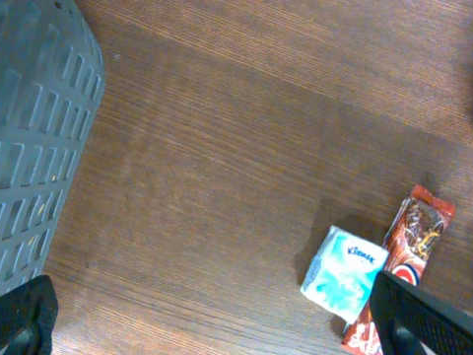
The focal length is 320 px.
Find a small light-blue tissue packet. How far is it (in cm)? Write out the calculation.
Location: (349, 259)
Endpoints: (325, 309), (360, 238)
Size in pixels = √((360 − 325)² + (309 − 238)²) = 79 px
Physical size ≈ 7.4 cm
Depth = focal length × physical size ÷ size in pixels = 320 × 7.4 ÷ 79 = 30.0 cm
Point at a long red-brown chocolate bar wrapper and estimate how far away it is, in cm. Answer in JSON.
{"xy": [426, 213], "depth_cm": 29.7}
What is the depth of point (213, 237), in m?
0.33
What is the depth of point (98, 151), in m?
0.33
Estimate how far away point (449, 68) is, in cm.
32.4
